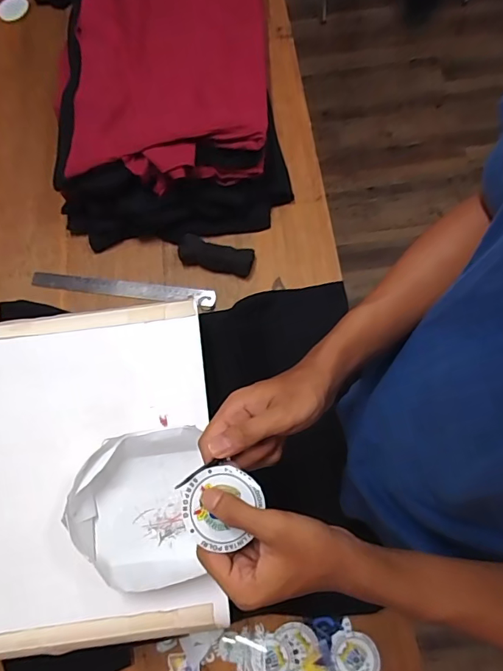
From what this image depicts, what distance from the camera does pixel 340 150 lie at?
1.85 m

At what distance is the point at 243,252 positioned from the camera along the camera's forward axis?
79.7 centimetres

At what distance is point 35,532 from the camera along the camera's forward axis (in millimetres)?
501

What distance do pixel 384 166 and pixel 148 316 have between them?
1514 millimetres

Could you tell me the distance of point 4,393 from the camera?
1.890ft

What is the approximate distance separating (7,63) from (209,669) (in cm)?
119.4

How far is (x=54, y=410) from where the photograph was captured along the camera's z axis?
56.6 cm

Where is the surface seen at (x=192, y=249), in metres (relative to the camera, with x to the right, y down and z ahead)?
(-0.103, -0.141, 0.816)

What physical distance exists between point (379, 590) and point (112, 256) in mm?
693

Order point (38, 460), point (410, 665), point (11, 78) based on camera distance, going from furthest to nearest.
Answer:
point (11, 78)
point (410, 665)
point (38, 460)

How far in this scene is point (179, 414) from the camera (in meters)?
0.56

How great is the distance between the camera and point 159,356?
585mm

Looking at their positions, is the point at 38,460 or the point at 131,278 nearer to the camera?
the point at 38,460

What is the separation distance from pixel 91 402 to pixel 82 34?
0.67m

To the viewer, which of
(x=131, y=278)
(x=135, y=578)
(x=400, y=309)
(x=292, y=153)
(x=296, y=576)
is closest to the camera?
(x=296, y=576)

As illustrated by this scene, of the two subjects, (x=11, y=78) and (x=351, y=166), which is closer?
(x=11, y=78)

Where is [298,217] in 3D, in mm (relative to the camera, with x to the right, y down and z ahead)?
(83, -200, 839)

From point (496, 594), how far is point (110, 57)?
994mm

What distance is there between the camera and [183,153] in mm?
744

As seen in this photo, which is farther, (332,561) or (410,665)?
(410,665)

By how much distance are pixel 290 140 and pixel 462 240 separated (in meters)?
0.56

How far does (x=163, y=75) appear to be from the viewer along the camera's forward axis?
911mm

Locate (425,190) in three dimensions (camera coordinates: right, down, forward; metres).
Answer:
(0.662, -0.531, 1.799)
